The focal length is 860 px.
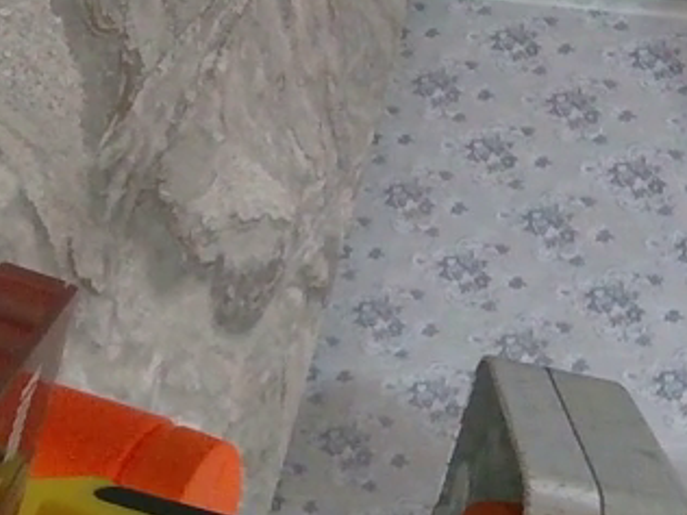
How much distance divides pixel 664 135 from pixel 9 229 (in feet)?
2.08

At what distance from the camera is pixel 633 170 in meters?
0.77

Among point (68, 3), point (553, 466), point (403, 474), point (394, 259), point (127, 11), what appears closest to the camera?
point (553, 466)

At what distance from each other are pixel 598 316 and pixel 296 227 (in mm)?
297

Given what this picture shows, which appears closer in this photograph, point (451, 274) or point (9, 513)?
point (9, 513)

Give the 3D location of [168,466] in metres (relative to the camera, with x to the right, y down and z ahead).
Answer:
(-0.047, 0.056, 0.232)

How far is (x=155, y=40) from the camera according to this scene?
0.37m

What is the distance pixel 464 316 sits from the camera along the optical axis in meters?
0.77

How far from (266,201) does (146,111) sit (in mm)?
170

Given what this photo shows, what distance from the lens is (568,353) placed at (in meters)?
0.75

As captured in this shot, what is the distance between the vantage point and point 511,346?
29.82 inches

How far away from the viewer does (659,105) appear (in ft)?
2.57

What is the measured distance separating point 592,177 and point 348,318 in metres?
0.25

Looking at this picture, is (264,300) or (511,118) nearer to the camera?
(264,300)

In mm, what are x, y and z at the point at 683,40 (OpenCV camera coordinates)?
(313, -201, 793)

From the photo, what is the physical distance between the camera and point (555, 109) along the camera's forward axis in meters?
0.80

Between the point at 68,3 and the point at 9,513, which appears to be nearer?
the point at 9,513

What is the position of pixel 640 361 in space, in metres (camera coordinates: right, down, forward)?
(0.245, 0.085, 0.734)

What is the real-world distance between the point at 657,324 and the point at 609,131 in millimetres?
179

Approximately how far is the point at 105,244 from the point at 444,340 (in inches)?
17.86

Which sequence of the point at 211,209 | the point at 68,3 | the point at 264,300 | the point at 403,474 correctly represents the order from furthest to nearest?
the point at 403,474
the point at 264,300
the point at 211,209
the point at 68,3

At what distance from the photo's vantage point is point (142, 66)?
0.36 meters

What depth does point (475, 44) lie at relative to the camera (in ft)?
2.74
